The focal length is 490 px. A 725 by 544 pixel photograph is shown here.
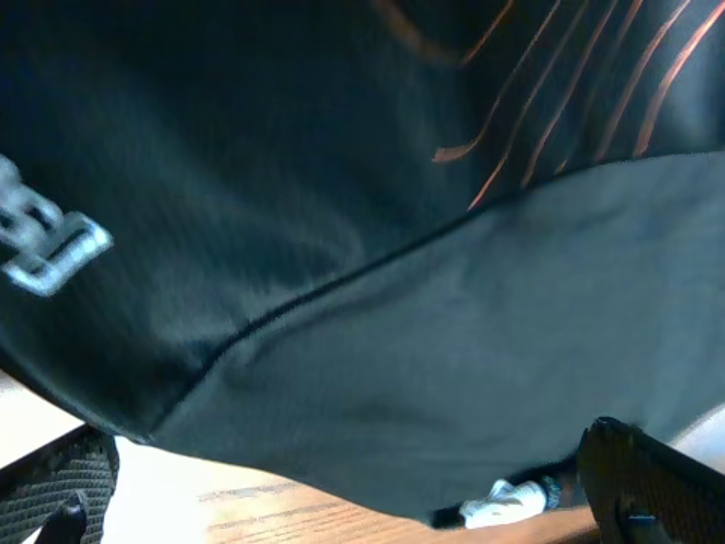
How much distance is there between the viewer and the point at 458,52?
97 mm

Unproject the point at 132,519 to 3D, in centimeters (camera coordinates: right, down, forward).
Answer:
(-6.1, 6.6, 12.7)

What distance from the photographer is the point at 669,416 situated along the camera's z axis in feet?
0.830

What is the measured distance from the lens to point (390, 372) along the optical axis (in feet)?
0.454

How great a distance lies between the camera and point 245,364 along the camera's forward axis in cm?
11.2

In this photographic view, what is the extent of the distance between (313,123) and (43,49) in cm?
4.4

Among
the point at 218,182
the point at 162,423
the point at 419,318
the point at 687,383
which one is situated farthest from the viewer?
the point at 687,383

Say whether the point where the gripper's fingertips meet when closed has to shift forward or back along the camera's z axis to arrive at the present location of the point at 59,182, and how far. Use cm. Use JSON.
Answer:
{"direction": "back", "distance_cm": 1.8}

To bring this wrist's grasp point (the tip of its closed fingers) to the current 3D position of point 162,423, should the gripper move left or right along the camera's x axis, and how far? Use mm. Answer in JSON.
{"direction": "left", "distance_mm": 42}

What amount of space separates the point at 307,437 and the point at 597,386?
0.129m

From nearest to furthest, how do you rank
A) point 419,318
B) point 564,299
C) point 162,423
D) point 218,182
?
point 218,182 → point 162,423 → point 419,318 → point 564,299

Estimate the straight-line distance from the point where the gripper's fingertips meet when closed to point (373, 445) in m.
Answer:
0.064

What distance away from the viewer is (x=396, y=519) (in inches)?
7.48

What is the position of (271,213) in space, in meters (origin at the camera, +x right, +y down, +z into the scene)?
(-0.018, -0.012, 0.098)

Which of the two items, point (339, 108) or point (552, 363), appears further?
point (552, 363)

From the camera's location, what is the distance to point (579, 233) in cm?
14.7

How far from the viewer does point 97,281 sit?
87 millimetres

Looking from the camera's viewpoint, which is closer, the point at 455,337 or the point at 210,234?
the point at 210,234

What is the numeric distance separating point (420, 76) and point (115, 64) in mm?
54

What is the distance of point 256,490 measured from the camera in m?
0.143

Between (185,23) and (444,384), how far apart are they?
0.120 metres

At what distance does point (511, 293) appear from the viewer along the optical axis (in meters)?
0.148

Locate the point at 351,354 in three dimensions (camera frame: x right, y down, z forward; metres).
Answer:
(-0.003, 0.021, 0.128)

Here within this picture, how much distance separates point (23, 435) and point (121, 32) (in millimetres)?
82

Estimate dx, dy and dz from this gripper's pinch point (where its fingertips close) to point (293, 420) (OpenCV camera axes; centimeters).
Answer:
(-1.5, 0.6, 3.5)

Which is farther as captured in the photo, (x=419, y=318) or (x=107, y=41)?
(x=419, y=318)
